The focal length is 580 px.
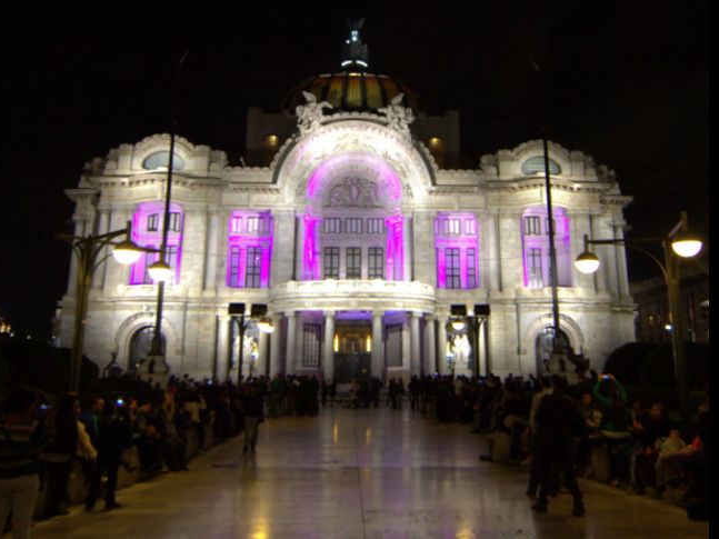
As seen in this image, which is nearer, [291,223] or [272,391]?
[272,391]

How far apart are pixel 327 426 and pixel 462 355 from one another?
27.3 meters

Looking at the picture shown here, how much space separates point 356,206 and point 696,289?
46.9 m

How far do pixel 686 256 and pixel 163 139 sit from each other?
144 feet

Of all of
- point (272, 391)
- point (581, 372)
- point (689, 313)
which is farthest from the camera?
point (689, 313)

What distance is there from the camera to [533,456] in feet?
32.5

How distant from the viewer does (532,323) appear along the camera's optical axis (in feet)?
153

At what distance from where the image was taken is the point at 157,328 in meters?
31.4

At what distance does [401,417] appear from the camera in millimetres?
27662

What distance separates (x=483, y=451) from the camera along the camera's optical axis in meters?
16.5

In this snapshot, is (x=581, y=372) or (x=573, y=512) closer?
(x=573, y=512)

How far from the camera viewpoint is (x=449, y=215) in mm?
49665

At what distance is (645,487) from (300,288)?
106ft

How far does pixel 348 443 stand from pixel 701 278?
67.3 meters

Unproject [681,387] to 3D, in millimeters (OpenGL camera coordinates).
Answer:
(6776, -2477, -12215)

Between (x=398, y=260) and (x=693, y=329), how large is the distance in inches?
1696

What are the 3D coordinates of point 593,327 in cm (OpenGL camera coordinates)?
(1888, -465, -4666)

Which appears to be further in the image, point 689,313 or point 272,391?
point 689,313

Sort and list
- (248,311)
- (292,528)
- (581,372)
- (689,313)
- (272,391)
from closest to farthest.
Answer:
(292,528) < (581,372) < (272,391) < (248,311) < (689,313)

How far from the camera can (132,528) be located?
834cm

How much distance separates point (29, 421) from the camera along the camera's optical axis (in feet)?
20.2

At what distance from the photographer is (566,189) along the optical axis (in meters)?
48.7

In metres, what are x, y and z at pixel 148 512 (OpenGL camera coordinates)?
(-3.46, -3.99, -9.37)
